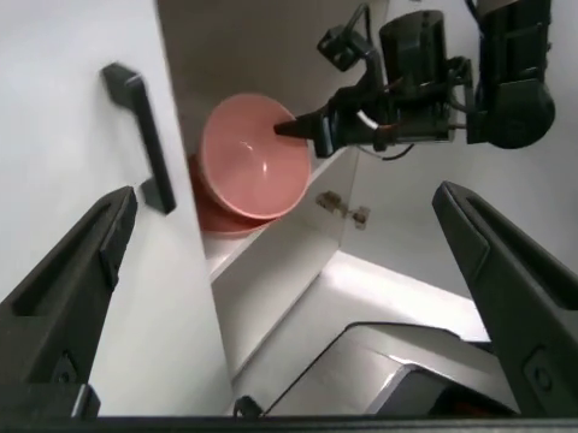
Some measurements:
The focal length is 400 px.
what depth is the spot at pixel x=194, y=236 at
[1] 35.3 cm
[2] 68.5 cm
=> 1
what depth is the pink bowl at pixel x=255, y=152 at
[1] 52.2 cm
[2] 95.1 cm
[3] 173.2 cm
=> 1
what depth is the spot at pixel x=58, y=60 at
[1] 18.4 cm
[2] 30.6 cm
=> 1
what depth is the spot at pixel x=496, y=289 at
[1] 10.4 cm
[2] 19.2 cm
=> 1
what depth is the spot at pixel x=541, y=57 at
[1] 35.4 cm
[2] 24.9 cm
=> 1
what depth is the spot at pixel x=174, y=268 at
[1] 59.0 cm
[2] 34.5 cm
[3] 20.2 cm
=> 2
